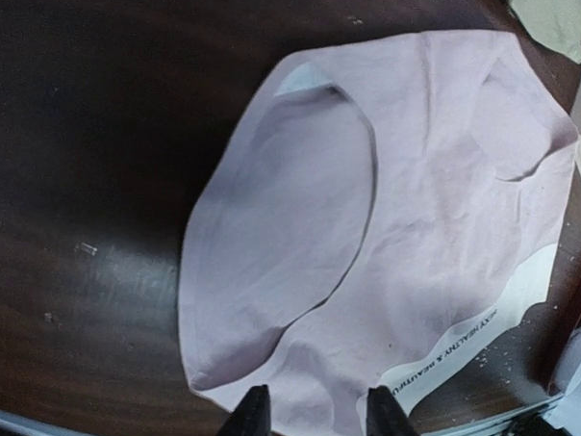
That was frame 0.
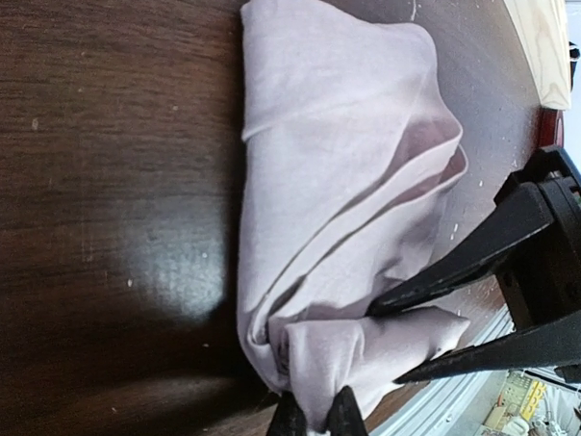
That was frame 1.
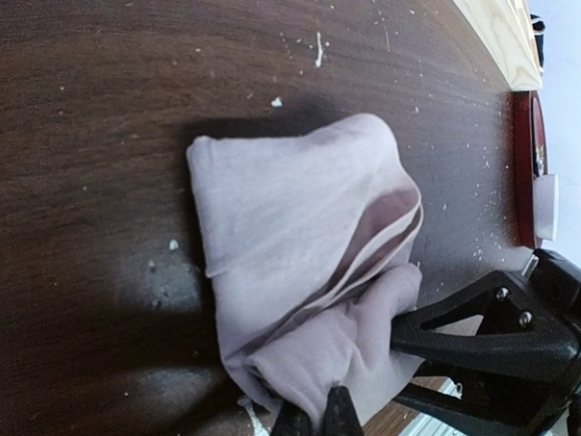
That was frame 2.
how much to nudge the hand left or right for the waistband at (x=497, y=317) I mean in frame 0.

Estimate: 17.2cm right.

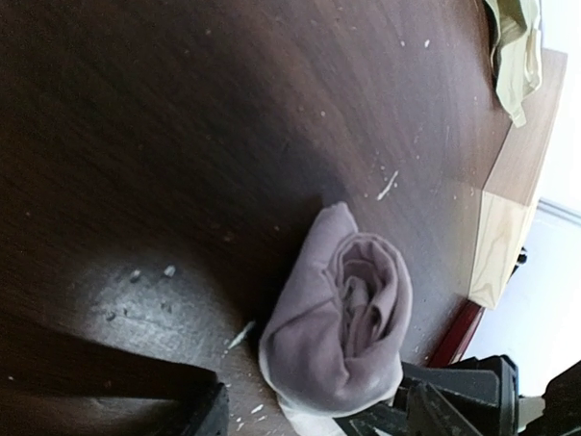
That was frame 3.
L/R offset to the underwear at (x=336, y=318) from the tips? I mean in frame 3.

Just about 0.5cm right.

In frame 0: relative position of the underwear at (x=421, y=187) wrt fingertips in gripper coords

Estimate: 6.0cm right, 3.5cm up and 11.6cm forward.

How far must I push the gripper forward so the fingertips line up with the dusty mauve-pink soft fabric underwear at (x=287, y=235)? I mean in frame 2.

2.4cm along the approach axis.

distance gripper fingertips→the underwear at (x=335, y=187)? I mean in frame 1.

About 6.6cm straight-line.

